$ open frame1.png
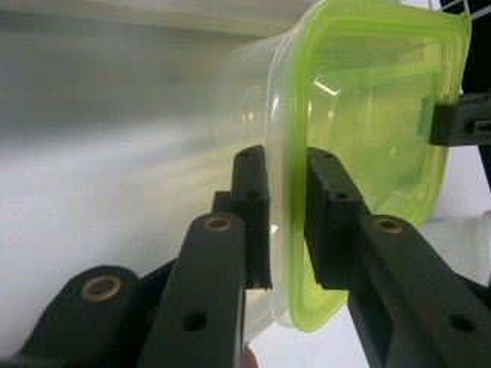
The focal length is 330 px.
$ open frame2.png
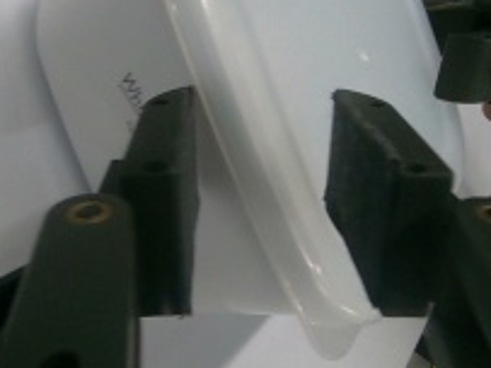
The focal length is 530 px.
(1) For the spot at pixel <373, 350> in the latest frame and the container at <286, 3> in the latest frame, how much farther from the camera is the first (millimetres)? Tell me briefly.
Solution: by 130 mm
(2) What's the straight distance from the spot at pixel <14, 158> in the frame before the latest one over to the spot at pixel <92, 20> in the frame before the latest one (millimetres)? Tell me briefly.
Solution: About 60 mm, straight-line.
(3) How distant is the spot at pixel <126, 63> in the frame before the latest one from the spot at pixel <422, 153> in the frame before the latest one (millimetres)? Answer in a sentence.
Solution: The distance is about 167 mm.
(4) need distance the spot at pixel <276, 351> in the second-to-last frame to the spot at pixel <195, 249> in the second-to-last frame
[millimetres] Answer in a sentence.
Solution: The distance is about 118 mm.
